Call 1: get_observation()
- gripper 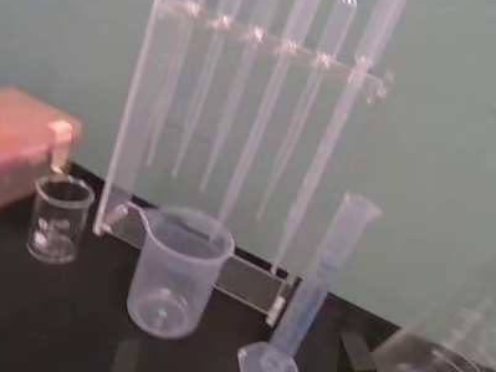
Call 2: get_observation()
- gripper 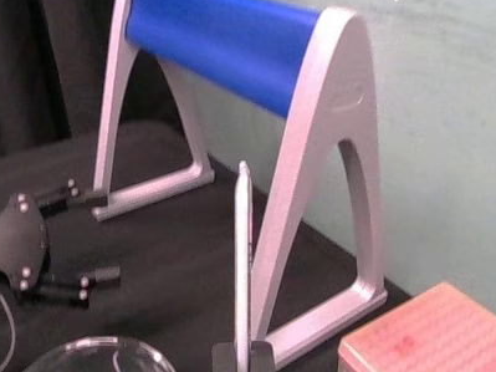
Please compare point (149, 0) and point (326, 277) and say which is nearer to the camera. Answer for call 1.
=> The nearer one is point (326, 277).
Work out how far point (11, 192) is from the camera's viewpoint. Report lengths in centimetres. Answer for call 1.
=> Its depth is about 36.4 centimetres.
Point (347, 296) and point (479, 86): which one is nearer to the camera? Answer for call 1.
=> Point (479, 86) is the nearer one.
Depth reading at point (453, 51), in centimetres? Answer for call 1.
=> It's 56.4 centimetres away.
